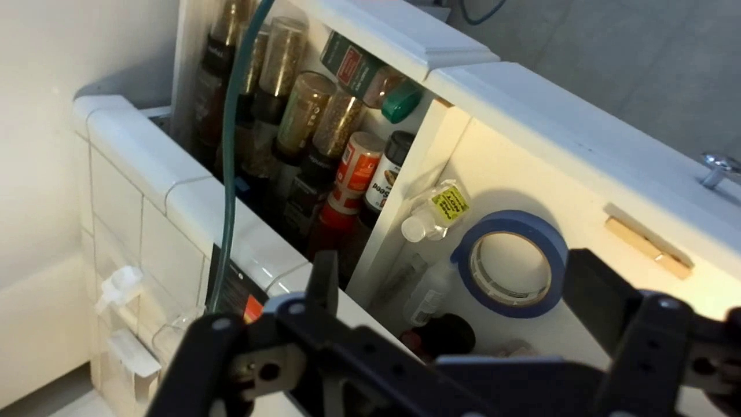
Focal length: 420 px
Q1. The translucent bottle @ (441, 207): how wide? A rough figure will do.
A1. Somewhere near 45 mm.

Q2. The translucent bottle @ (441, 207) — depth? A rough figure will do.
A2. Its depth is about 400 mm.

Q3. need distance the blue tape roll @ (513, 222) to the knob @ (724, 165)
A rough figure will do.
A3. roughly 159 mm

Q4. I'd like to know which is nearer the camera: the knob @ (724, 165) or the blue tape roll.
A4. It looks like the knob is nearer.

